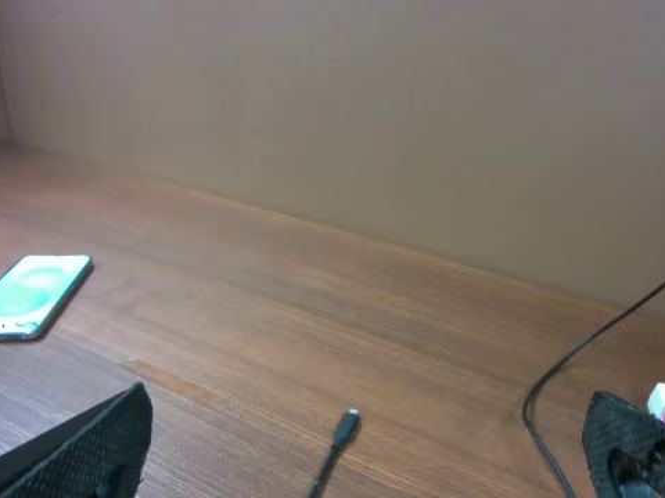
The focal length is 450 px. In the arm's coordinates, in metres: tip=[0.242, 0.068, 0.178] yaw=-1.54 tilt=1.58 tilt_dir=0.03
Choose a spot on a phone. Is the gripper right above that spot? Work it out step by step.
Phone: pixel (10, 316)
Going straight down, the gripper lands: below the picture
Offset right in the picture ≈ -0.292 m
Offset up in the picture ≈ 0.257 m
Picture right, in the arm's axes = (cos(yaw), sin(yaw)) = (cos(-1.54), sin(-1.54)) = (0.031, -1.000)
Picture up, in the arm's axes = (-sin(yaw), cos(yaw)) = (1.000, 0.031)
Move = offset right * picture right + offset up * picture up = -0.292 * (0.031, -1.000) + 0.257 * (1.000, 0.031) = (0.248, 0.300) m
Goal = tip + move = (0.242, 0.068) + (0.248, 0.300) = (0.490, 0.368) m
Length of the move = sqrt(0.248^2 + 0.300^2) = 0.389 m
Lined up (within 0.02 m)? 0.389 >= 0.02, so no
